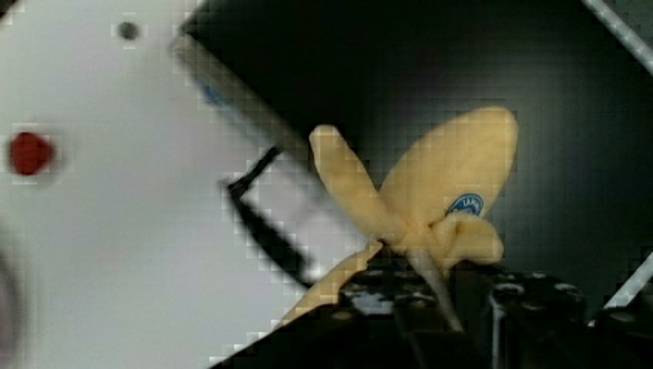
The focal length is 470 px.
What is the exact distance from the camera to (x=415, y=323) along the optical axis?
103 mm

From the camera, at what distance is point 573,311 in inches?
4.38

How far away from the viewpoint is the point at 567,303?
11.3 centimetres

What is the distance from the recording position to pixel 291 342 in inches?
3.84

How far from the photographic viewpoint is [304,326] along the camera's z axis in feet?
0.339

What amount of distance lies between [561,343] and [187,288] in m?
0.364

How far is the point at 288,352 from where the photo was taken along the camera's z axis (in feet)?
0.308

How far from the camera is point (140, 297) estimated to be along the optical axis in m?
0.414

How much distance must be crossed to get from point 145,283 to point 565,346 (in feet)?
1.266

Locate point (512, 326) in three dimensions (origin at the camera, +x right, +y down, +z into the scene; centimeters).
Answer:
(4.7, 3.9, 12.5)

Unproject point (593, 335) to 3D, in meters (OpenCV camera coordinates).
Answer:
(0.051, 0.031, 0.094)

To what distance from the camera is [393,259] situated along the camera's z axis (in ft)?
0.485

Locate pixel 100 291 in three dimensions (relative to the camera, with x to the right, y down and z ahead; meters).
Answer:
(-0.203, 0.097, 0.416)

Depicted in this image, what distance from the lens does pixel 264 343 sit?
98mm
